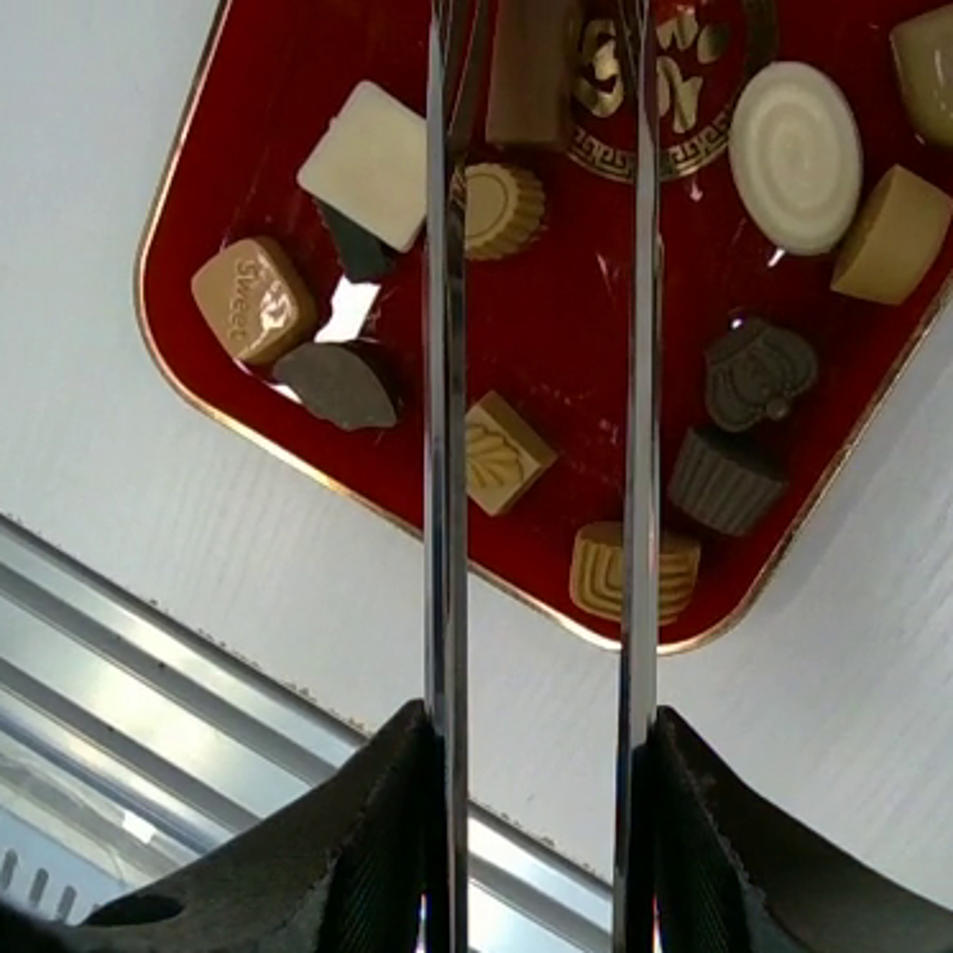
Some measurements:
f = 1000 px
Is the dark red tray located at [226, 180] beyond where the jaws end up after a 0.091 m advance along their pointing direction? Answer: Yes
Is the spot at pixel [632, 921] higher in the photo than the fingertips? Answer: No
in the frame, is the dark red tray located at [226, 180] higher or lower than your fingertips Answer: Higher
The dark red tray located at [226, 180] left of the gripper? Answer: Yes
